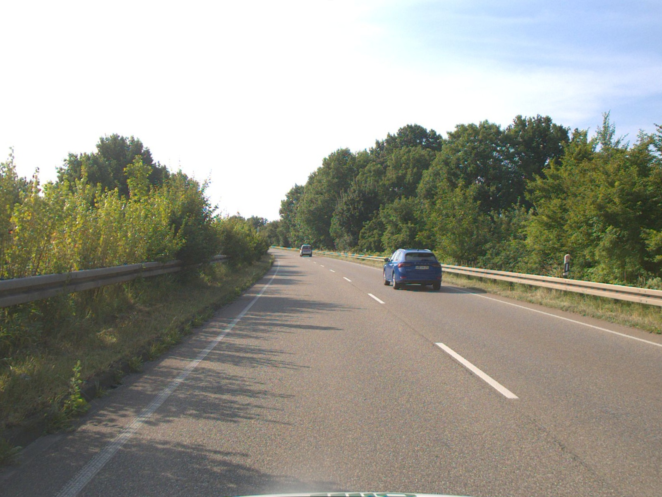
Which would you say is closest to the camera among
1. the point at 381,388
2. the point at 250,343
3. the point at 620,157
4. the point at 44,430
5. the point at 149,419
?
the point at 44,430

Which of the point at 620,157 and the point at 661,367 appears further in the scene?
the point at 620,157

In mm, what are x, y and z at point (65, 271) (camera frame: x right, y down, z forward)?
(-3676, 310, 9221)

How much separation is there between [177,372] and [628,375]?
18.1 ft

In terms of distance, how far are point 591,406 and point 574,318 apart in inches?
337

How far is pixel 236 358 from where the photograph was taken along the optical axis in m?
9.10

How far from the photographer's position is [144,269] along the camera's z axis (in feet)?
44.6

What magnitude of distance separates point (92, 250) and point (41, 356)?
3561mm

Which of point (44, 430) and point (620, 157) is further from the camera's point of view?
point (620, 157)

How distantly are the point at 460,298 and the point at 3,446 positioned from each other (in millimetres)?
16540

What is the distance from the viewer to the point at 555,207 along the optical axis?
24.5 metres

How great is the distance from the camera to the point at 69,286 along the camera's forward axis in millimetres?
9068

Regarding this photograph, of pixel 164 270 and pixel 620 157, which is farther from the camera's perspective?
pixel 620 157

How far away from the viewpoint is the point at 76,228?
9717 millimetres

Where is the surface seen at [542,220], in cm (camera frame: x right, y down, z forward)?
(809, -102, 2559)

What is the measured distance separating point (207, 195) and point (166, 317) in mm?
9037

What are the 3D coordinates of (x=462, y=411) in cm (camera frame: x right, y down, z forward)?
(123, 146, 629)

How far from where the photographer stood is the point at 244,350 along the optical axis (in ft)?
32.3

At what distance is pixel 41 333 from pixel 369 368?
4.13 m

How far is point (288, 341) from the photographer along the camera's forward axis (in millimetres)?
10837

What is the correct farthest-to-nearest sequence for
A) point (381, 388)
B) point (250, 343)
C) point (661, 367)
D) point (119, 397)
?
1. point (250, 343)
2. point (661, 367)
3. point (381, 388)
4. point (119, 397)

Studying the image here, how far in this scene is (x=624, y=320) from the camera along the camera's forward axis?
13936mm

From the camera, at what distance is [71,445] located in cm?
516
